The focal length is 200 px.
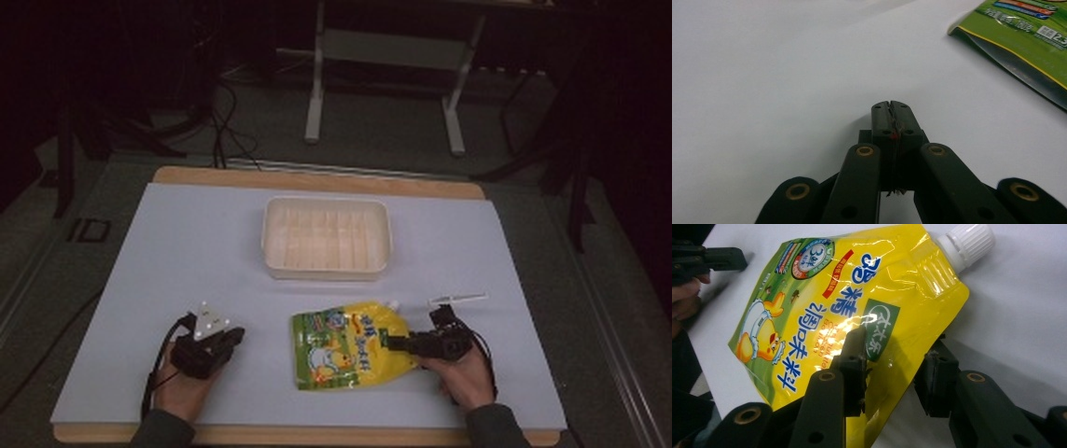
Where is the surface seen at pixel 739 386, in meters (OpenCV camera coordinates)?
(-0.135, 0.053, 0.209)

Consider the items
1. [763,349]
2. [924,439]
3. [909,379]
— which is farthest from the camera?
[763,349]

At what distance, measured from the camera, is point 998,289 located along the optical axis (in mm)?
108

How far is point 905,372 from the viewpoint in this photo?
8.7cm

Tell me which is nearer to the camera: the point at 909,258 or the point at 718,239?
the point at 909,258

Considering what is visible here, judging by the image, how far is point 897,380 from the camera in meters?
0.088

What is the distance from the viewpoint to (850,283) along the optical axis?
0.120m

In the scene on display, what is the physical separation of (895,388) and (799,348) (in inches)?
3.24

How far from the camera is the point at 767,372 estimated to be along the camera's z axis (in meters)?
0.156

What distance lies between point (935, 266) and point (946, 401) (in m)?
0.059

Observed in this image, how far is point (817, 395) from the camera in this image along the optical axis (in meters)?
0.061

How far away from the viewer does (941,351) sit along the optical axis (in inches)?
3.16

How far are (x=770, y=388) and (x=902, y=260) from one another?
130 mm

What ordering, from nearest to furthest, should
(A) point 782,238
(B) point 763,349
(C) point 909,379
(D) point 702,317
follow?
1. (C) point 909,379
2. (B) point 763,349
3. (A) point 782,238
4. (D) point 702,317

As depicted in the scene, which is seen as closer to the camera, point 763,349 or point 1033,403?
point 1033,403

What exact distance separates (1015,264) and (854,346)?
0.098m

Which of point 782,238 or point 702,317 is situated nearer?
point 782,238

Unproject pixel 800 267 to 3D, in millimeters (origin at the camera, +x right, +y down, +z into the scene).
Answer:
(-55, -54, 161)

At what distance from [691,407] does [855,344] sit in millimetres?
419

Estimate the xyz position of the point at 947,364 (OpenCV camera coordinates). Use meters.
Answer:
(0.028, 0.010, 0.073)

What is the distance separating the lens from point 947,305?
0.289 ft

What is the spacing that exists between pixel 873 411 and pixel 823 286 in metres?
0.094

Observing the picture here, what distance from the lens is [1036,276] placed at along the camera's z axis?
10.1 cm
